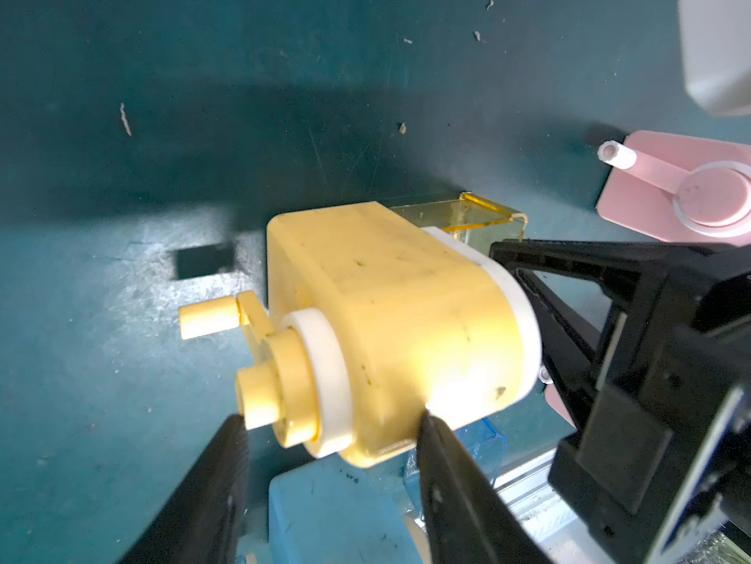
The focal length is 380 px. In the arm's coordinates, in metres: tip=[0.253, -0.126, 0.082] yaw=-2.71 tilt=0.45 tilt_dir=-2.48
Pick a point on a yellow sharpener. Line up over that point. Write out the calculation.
Yellow sharpener: at (391, 332)
Going straight down, the gripper lands at: (335, 442)
Offset right in the picture ≈ 0.014 m
Offset up in the picture ≈ 0.028 m
Picture right, in the arm's axes = (cos(yaw), sin(yaw)) = (cos(-2.71), sin(-2.71)) = (-0.908, -0.418)
Picture up, in the arm's axes = (-sin(yaw), cos(yaw)) = (0.418, -0.908)
Move = offset right * picture right + offset up * picture up = 0.014 * (-0.908, -0.418) + 0.028 * (0.418, -0.908) = (-0.001, -0.031) m
Goal = tip + move = (0.253, -0.126) + (-0.001, -0.031) = (0.252, -0.157) m
Distance to move = sqrt((-0.001)^2 + (-0.031)^2) = 0.031 m
Already lined up (within 0.02 m)? 0.031 >= 0.02, so no
